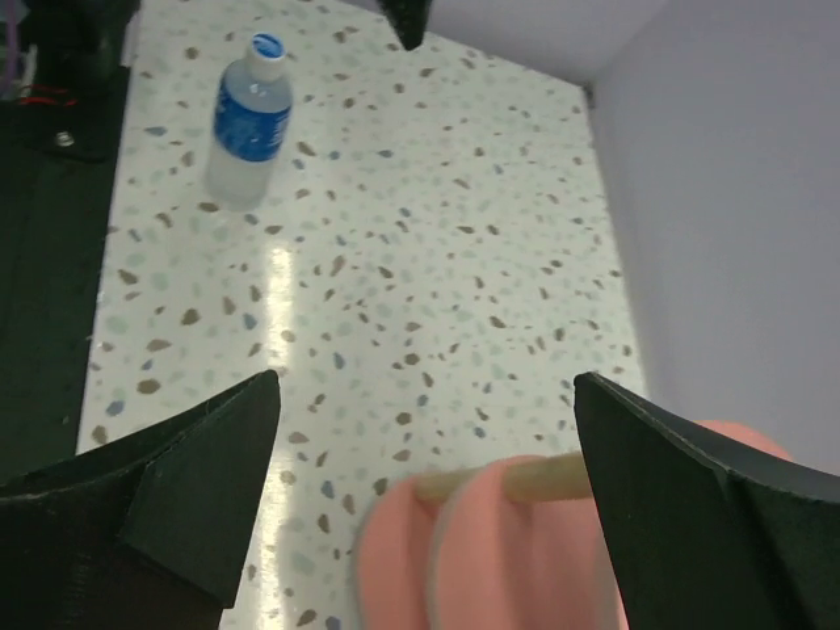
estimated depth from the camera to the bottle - 43.7 centimetres.
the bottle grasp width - 6.3 centimetres.
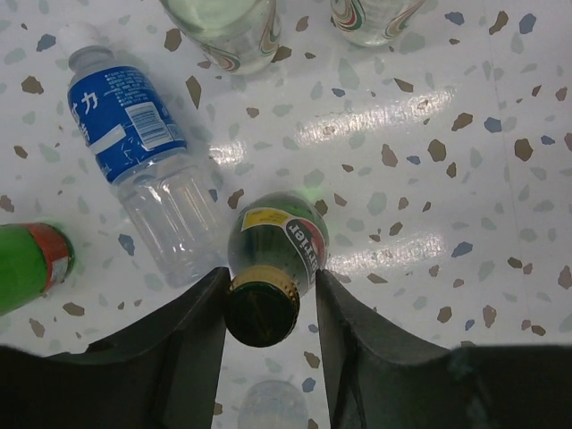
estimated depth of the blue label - 23.9 centimetres.
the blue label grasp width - 6.0 centimetres.
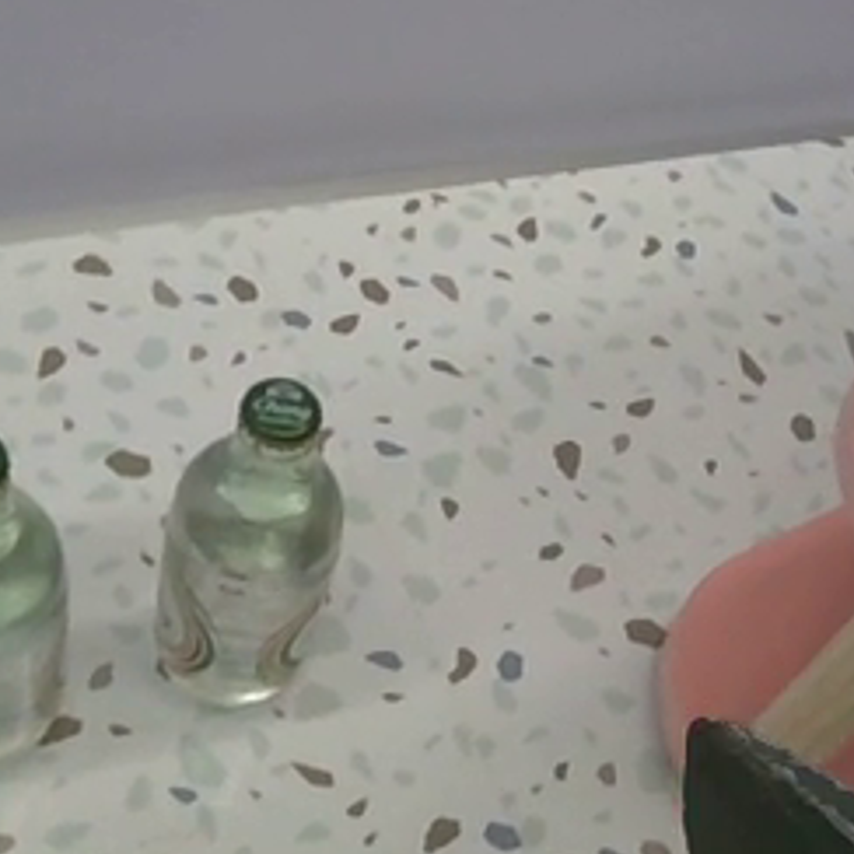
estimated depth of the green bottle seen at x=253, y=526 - 47.5 centimetres.
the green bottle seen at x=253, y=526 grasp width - 6.3 centimetres.
